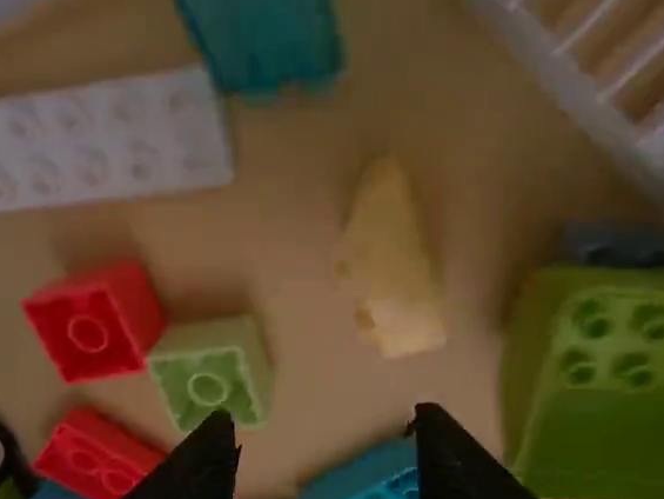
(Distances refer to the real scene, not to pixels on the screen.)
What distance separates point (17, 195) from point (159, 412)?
0.095 meters

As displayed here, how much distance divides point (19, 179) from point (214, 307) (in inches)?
2.83

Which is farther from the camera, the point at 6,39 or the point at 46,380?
the point at 46,380

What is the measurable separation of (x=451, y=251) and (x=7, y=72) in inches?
5.53

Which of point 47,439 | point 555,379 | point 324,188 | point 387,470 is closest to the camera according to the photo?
point 555,379

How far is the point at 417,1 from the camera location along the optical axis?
0.388ft

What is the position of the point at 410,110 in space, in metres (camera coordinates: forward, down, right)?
(0.128, -0.038, 0.022)

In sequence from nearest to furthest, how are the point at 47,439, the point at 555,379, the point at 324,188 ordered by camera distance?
the point at 555,379, the point at 324,188, the point at 47,439

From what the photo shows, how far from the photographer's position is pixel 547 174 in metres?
0.132

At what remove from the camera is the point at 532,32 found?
0.380ft

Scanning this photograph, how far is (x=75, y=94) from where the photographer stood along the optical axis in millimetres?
128

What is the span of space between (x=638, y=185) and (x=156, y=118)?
0.137 m

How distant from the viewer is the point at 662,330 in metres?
0.112

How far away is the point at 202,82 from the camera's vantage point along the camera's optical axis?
0.125 metres

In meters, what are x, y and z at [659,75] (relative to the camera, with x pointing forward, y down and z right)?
(0.114, -0.043, 0.081)

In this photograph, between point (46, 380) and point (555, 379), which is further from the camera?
point (46, 380)

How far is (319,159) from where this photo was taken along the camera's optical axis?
136mm

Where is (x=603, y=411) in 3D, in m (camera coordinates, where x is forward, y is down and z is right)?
(0.121, 0.043, 0.072)

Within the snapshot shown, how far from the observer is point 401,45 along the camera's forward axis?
0.122 metres

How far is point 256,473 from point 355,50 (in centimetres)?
16.4

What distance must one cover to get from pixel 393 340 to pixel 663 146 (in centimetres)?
8.9

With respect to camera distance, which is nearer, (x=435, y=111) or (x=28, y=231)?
(x=435, y=111)

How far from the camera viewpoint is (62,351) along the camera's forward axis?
0.463ft
